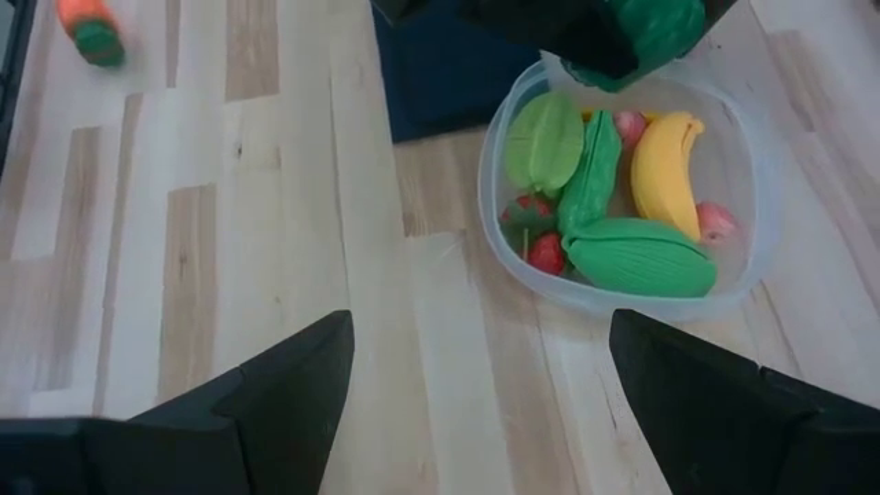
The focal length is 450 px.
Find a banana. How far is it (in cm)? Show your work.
Location: (662, 157)
Edge pixels: (631, 174), (687, 176)
Size in pixels = sqrt((687 - 631)^2 + (176 - 174)^2) = 56 px
Real size ≈ 3.4 cm
Distance from the camera = focal length * real size / size in pixels = 450 * 3.4 / 56 = 27.3 cm
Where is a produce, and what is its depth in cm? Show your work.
Location: (634, 255)
Edge pixels: (563, 249), (714, 264)
Size in pixels = sqrt((714 - 563)^2 + (264 - 249)^2) = 152 px
Real size ≈ 9.0 cm
Distance from the camera = focal length * real size / size in pixels = 450 * 9.0 / 152 = 26.6 cm
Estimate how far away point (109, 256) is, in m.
0.33
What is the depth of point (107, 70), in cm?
38.9
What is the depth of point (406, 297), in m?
0.31
